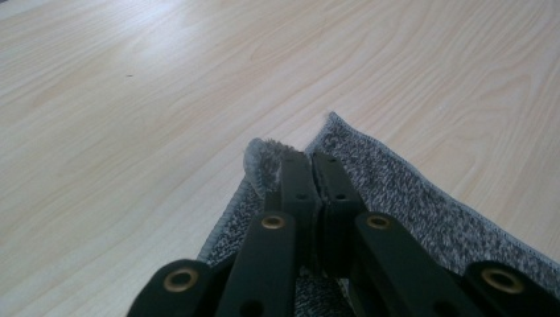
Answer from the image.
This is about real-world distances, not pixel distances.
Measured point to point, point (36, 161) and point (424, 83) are 30.7 cm apart.
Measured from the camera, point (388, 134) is 22.9 cm away.
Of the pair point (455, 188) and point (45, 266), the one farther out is point (455, 188).
